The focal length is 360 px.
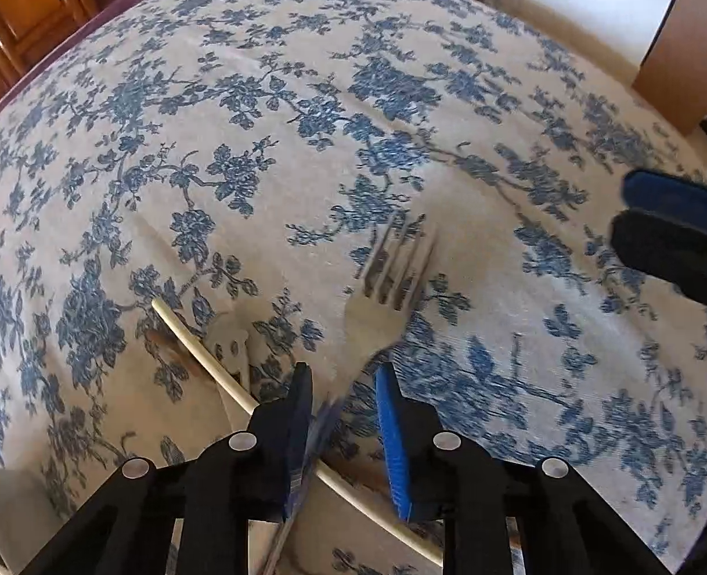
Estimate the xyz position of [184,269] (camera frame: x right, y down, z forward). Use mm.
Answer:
(-83, -9, 161)

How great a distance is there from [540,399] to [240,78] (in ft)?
0.882

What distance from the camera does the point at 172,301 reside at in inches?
6.11

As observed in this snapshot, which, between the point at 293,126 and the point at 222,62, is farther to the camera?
the point at 222,62

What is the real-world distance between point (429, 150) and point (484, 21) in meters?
0.199

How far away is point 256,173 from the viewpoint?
0.592 feet

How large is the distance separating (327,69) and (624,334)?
24.5 centimetres

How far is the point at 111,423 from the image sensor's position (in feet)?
0.438

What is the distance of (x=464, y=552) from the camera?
4.8 cm

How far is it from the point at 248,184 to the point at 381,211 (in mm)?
72

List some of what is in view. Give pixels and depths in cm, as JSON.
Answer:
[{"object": "pale chopstick", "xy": [207, 355], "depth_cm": 13.8}, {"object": "floral tablecloth", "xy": [404, 64], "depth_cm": 21.5}, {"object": "fork", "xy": [393, 285], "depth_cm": 15.5}]

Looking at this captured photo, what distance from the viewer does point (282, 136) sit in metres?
0.190

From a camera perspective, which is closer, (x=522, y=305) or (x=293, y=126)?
(x=522, y=305)

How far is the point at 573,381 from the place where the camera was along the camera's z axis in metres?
0.135

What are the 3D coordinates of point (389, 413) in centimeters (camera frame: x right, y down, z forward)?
(1.0, 3.5, 9.6)

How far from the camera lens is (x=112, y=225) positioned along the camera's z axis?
0.569 ft

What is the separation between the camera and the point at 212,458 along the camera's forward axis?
72 mm

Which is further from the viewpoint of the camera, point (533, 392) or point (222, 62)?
point (222, 62)
